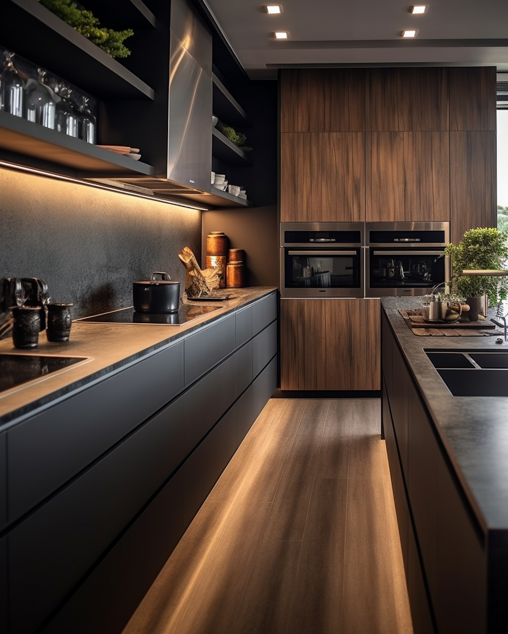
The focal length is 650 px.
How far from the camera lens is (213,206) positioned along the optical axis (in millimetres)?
5801

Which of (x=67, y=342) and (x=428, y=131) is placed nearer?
(x=67, y=342)

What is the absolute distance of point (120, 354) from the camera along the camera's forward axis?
207cm

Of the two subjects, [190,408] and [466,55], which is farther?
[466,55]

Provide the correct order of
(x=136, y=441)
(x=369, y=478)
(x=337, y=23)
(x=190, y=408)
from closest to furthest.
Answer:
(x=136, y=441), (x=190, y=408), (x=369, y=478), (x=337, y=23)

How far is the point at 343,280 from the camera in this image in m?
5.60

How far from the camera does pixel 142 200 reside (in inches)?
164

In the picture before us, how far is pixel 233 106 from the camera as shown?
16.5 ft

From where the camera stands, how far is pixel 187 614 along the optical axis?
7.15 feet

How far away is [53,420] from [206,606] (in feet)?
3.53

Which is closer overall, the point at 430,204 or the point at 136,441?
the point at 136,441

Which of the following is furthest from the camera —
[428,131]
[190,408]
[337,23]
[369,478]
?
[428,131]

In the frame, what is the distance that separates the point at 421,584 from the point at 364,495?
5.43ft

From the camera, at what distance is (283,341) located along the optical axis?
5605 millimetres

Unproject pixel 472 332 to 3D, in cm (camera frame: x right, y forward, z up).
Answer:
(96, 286, -7)

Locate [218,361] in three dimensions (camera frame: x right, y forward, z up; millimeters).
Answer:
(-186, 3377, -232)

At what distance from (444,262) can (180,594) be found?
13.4ft

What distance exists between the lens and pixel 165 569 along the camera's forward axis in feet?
8.20

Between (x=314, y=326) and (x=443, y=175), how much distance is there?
5.48 ft

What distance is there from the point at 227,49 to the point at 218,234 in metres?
1.60

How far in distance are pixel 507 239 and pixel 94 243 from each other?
7.49 feet

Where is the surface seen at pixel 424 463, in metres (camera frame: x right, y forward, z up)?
(0.41, 1.58, -0.36)

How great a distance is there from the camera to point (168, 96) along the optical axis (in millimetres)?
3264
